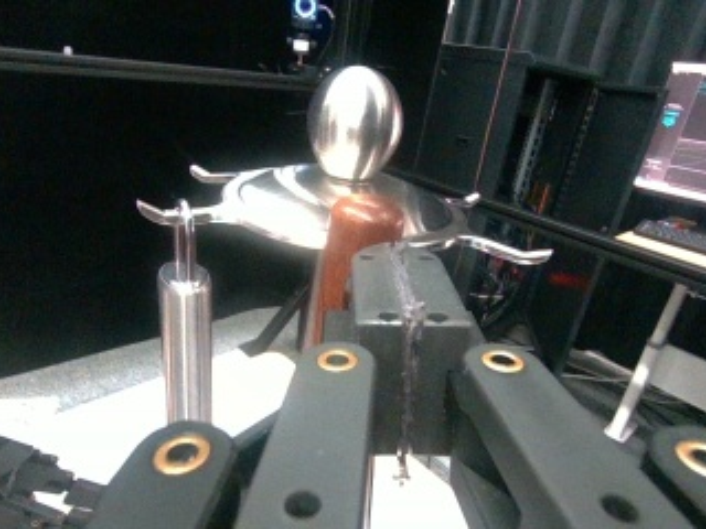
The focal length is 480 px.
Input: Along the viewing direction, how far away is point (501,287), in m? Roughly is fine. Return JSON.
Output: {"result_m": 2.03}
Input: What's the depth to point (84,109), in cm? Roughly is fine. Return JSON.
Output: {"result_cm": 116}
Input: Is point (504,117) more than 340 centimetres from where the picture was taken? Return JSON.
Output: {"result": false}
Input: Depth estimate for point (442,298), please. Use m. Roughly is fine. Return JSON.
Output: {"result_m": 0.09}
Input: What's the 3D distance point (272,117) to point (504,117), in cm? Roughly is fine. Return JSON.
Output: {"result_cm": 73}
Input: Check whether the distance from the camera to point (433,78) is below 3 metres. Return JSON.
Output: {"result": true}
